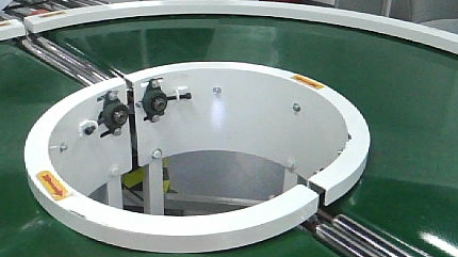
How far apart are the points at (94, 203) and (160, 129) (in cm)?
50.2
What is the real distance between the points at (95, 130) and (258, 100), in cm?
39.0
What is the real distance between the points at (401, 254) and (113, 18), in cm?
118.4
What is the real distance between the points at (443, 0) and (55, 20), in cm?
158.7
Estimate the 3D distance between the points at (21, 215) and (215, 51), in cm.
76.2
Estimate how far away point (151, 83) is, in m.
1.203
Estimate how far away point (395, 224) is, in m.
0.806
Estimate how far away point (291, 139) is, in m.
1.222
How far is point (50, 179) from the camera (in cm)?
83.3
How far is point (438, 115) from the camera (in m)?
1.133
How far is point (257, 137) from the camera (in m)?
1.288
